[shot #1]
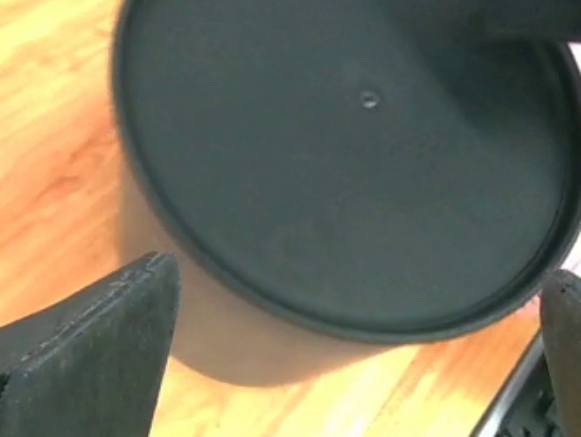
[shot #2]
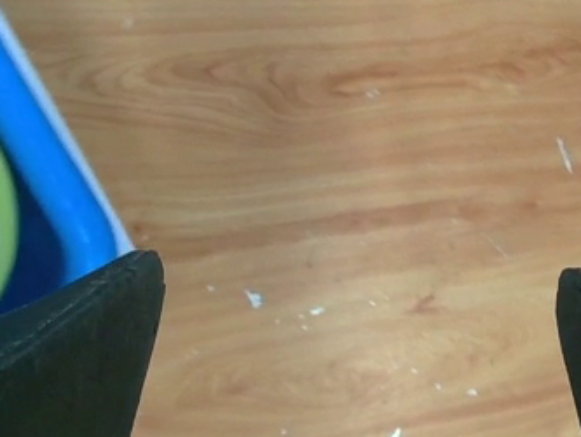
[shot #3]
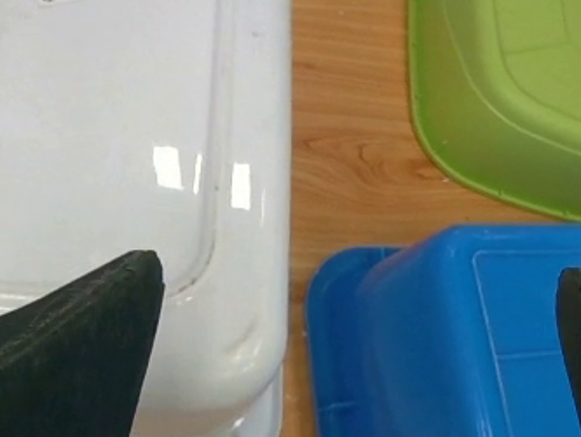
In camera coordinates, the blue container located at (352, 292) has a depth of 41 cm.
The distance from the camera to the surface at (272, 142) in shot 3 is 30 cm.
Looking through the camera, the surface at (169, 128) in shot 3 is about 29 cm away.
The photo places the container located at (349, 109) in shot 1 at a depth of 32 cm.
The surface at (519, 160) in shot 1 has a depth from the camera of 33 cm.
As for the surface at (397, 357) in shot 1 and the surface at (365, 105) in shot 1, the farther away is the surface at (397, 357) in shot 1.
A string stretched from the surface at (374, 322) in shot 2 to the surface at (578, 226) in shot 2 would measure 17 cm.
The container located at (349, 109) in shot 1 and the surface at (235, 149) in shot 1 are 6 cm apart.
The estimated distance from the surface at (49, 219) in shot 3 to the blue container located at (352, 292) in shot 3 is 20 cm.
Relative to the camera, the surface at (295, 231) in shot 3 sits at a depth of 45 cm.
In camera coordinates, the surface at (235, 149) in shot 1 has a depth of 30 cm.
